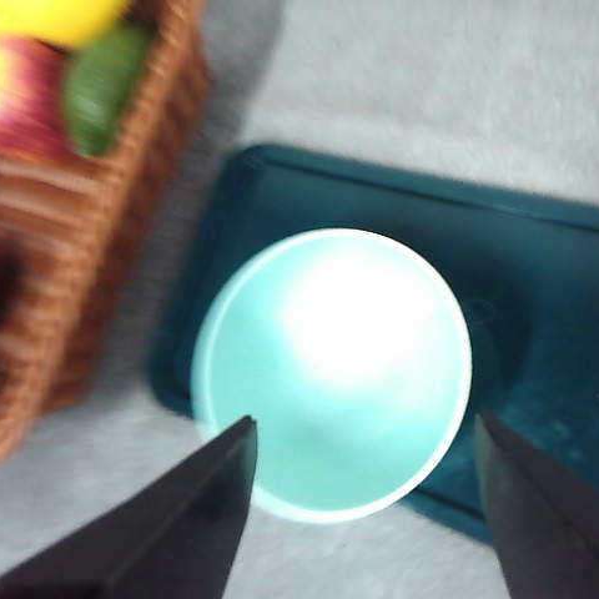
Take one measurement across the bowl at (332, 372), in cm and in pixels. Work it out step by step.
Real size ≈ 12.4 cm
Edge pixels: (248, 262), (420, 482)
Size in the image = √((420 - 248)² + (482 - 262)²) = 279 px
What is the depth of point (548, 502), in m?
0.08
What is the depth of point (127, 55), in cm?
31.3
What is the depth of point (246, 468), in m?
0.11
